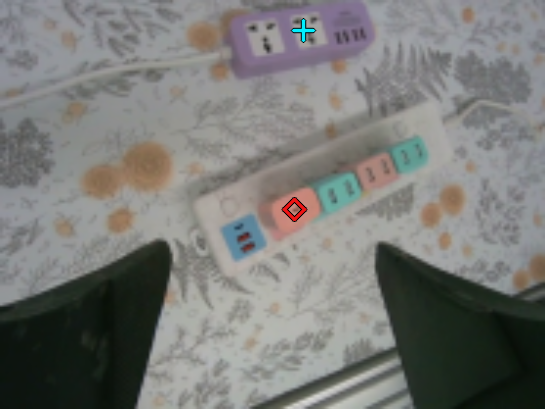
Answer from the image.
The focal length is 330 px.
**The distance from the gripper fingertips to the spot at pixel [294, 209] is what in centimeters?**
13.3 centimeters.

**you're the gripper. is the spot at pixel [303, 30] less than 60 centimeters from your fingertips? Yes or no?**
Yes.

